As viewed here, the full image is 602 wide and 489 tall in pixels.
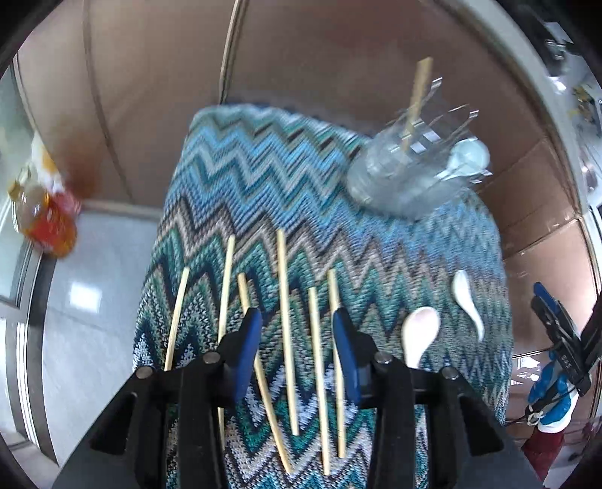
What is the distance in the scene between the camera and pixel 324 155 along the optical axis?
0.285 m

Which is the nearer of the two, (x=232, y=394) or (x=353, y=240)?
(x=232, y=394)

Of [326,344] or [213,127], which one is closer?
[326,344]

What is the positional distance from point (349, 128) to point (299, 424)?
15.72 inches

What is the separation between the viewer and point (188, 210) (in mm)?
192

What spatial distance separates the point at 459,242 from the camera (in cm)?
31.4

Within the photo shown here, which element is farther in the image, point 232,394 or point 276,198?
point 276,198

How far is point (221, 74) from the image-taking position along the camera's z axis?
240 mm

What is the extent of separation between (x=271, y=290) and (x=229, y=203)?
93mm

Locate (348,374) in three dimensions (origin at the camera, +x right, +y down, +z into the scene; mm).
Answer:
(20, 47, 79)

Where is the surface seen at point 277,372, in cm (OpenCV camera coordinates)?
(-1.7, 10.1, 17.6)

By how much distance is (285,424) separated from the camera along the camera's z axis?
0.523 feet

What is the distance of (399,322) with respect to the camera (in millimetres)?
229

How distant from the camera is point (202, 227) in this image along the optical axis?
194mm

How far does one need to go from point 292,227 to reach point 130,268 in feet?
1.958

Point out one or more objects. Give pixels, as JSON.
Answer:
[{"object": "pale tiled floor", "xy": [94, 301]}]

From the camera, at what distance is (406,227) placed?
28.4 cm

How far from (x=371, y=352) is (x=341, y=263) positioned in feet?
0.509
